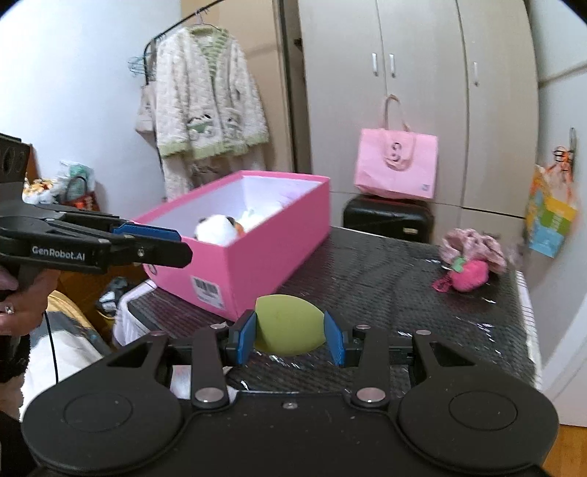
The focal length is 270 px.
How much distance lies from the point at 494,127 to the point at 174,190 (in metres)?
1.404

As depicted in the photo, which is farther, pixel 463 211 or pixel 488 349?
pixel 463 211

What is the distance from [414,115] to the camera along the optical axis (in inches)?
36.77

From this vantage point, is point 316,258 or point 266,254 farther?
point 316,258

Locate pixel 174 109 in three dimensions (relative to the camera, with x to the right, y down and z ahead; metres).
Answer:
(-0.463, -0.582, 0.922)

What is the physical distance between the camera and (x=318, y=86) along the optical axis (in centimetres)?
104.2

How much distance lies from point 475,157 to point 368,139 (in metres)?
0.475

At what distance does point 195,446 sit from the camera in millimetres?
40

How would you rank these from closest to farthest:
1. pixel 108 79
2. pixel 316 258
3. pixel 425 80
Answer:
1. pixel 316 258
2. pixel 425 80
3. pixel 108 79

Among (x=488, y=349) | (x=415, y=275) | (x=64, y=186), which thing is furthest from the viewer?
(x=64, y=186)

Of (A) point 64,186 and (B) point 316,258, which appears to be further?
(A) point 64,186

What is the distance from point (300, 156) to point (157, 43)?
112.1 centimetres

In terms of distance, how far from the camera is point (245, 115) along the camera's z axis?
1194 millimetres

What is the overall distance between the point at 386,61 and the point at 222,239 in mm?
1022

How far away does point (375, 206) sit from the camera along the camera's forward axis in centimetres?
101.9

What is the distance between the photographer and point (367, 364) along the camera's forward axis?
2.81 inches

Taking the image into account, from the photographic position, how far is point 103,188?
1287 mm

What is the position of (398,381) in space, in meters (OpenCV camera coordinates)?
(0.105, 0.122, 0.228)

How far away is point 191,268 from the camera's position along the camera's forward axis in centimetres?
31.6

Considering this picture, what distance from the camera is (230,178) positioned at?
0.544 metres

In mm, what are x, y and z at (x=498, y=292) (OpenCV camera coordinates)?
(312, 57, 318)

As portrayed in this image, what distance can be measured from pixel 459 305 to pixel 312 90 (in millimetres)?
1102

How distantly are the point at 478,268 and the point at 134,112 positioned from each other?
178.7 centimetres
